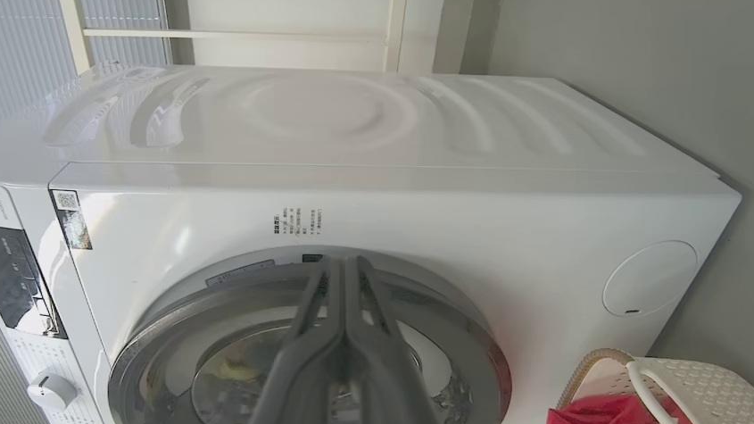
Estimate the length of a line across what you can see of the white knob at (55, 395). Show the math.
True size: about 5.2 cm
Edges: (34, 378), (67, 405)
Apparent size = sqrt((67 - 34)^2 + (405 - 378)^2) = 43 px
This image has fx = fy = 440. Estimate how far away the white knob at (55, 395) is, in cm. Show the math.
Distance from the camera = focal length * true size / apparent size = 440 * 5.2 / 43 = 53.2 cm
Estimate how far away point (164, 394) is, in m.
0.483
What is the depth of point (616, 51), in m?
0.603
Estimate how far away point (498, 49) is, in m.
0.935
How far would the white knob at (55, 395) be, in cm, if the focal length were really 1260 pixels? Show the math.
Distance from the camera = focal length * true size / apparent size = 1260 * 5.2 / 43 = 152.4 cm
